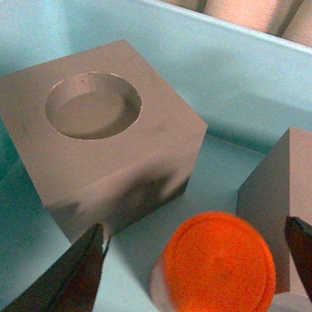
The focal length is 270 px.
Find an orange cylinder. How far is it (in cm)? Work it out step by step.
Location: (220, 266)
Edges: (163, 268), (274, 268)
Span in pixels = 274 - 163 = 111 px
Physical span: about 4.5 cm
Distance from the camera = focal length * physical span / span in pixels = 270 * 4.5 / 111 = 10.9 cm
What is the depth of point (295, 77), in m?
0.180
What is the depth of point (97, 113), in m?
0.154
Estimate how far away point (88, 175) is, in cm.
12.2
